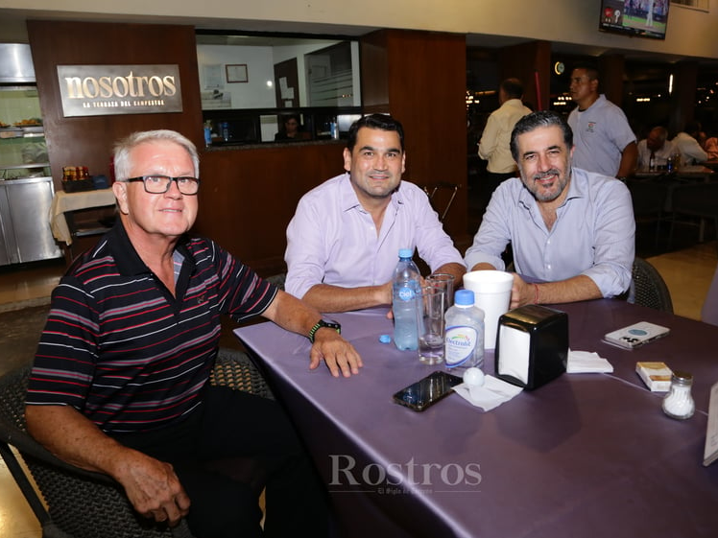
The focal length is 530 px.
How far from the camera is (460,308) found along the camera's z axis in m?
1.28

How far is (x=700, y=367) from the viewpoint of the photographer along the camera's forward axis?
1232 millimetres

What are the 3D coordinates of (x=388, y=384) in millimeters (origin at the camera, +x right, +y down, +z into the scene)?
(69, 271, 1250)

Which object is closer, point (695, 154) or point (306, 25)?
point (306, 25)

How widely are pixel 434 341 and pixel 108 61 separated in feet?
15.5

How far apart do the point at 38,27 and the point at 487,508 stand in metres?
5.30

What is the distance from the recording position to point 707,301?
295 cm

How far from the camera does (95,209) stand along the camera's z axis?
17.5 feet

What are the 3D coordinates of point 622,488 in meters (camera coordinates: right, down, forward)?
(0.42, 0.35, 0.84)

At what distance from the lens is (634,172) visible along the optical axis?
6748 mm

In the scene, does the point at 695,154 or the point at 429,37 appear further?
the point at 695,154

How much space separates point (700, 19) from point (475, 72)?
4.48 m

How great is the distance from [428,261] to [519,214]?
442mm

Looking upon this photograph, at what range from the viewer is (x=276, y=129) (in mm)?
6781

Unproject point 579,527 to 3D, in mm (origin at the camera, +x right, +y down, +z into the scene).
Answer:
(319, 375, 768)

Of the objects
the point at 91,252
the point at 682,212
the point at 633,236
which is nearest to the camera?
the point at 91,252

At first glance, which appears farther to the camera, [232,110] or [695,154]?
[695,154]

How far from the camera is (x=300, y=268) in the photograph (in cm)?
210

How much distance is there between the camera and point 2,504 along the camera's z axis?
2157 mm

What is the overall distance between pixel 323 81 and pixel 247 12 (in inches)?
67.3

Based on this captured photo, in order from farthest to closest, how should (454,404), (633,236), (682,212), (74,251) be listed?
1. (682,212)
2. (74,251)
3. (633,236)
4. (454,404)

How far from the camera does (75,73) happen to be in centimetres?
470

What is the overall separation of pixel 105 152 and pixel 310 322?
424cm
